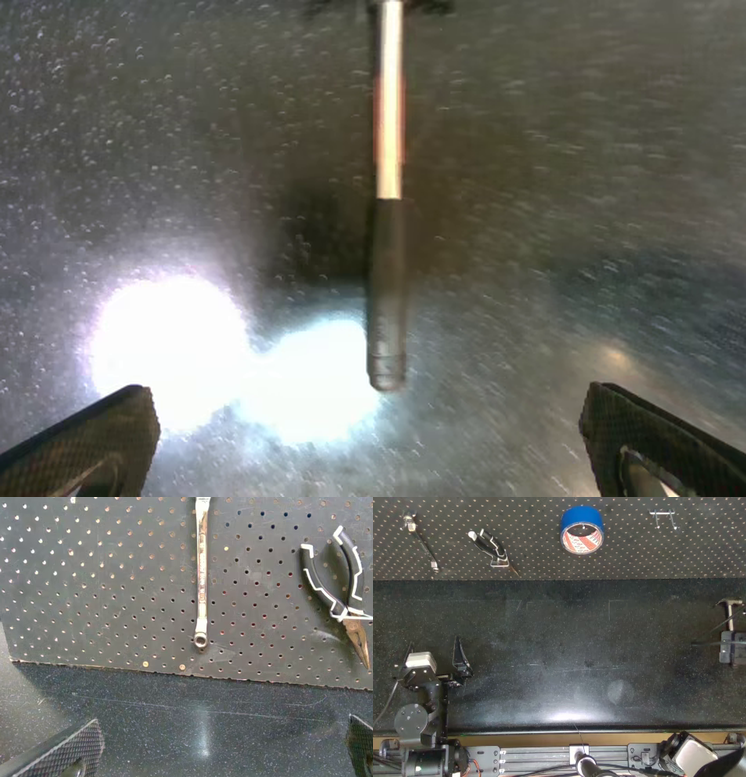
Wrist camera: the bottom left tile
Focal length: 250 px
Ignoring sideways offset, the wrench @ x=201, y=575 is ahead of the fingertips along the gripper's pointing direction by 9.2 inches.
Ignoring sideways offset, the pliers @ x=341, y=583 are ahead of the fingertips along the gripper's pointing direction by 9.2 inches.
Ignoring sideways offset, the pegboard @ x=90, y=590 is ahead of the fingertips along the gripper's pointing direction by 9.6 inches.
Horizontally, the pliers @ x=341, y=583 are offset from the gripper to the right.
Before approaching the wrench @ x=201, y=575, the arm must first move 1.4 inches to the left and 0.2 inches up.
In the photo, the pegboard @ x=90, y=590 is found to the left of the gripper.
